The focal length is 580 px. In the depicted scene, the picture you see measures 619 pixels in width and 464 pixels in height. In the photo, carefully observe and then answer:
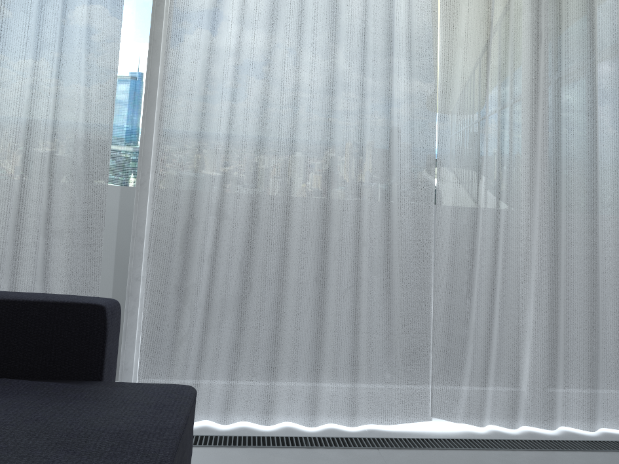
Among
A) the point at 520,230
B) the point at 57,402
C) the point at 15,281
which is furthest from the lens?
the point at 520,230

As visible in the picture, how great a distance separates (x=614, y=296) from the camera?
2415mm

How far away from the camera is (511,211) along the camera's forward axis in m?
2.40

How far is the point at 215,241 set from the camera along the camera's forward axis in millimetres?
2227

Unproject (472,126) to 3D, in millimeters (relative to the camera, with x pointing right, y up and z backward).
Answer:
(672, 433, -2342)

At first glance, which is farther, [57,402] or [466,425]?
[466,425]

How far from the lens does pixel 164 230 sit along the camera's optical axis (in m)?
2.24

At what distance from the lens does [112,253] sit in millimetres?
2358

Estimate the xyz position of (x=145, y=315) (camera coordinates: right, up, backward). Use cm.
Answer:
(-61, -31, -221)

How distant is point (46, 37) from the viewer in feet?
7.37

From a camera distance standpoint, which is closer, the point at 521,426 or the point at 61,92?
the point at 61,92

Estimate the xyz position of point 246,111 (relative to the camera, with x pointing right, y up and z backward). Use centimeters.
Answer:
(-25, 49, -231)

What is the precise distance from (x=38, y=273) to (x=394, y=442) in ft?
4.81

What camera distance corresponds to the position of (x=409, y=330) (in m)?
2.32

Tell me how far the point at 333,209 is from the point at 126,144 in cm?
90

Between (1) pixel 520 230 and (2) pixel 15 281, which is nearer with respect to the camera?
(2) pixel 15 281

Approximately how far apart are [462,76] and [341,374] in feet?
4.35

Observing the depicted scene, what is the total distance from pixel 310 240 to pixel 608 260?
1260 millimetres

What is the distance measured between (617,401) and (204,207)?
1.83m

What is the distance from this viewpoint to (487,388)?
91.6 inches

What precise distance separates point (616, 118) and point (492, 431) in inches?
55.1

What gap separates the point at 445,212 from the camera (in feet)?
7.70

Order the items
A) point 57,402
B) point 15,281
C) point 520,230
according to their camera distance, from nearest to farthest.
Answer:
1. point 57,402
2. point 15,281
3. point 520,230
